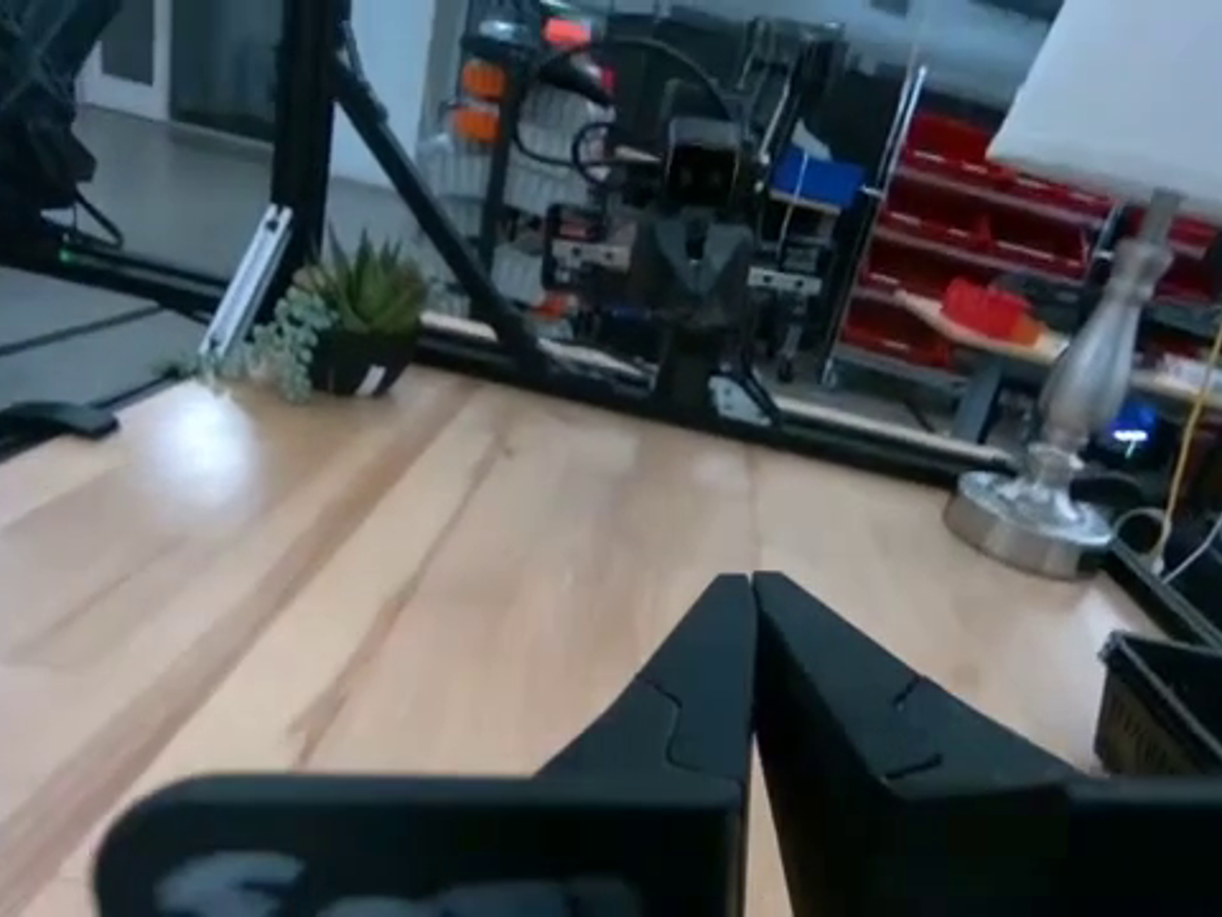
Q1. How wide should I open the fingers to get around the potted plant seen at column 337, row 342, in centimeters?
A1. about 9.7 centimeters

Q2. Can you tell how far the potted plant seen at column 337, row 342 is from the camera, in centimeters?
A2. about 59.1 centimeters

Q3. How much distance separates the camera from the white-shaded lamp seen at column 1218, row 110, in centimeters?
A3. about 47.9 centimeters

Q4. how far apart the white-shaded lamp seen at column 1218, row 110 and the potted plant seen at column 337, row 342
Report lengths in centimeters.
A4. about 58.2 centimeters

